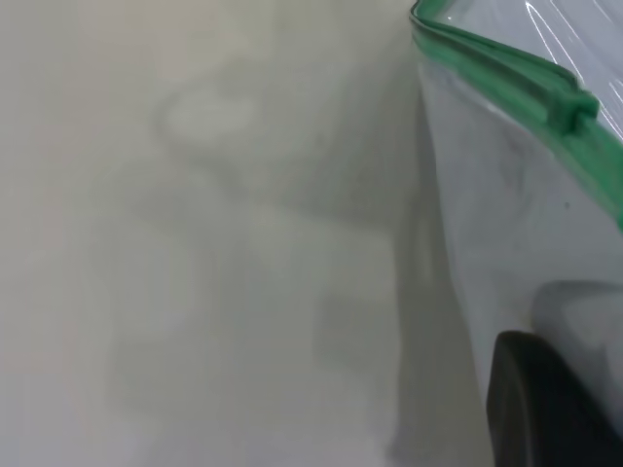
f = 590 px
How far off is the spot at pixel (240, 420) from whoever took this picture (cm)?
Approx. 19.9 cm.
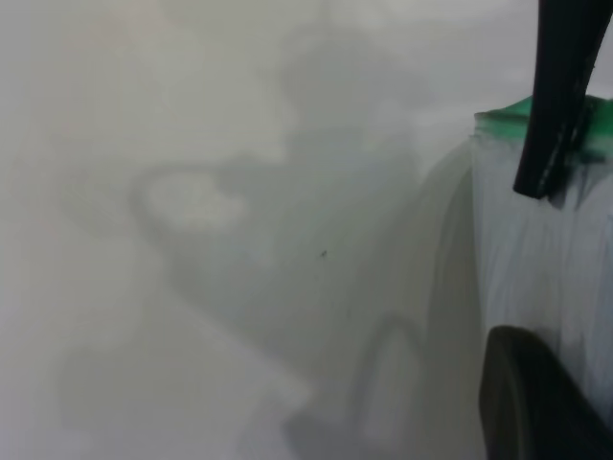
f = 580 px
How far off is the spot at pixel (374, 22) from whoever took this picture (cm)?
Approx. 34.2 cm.
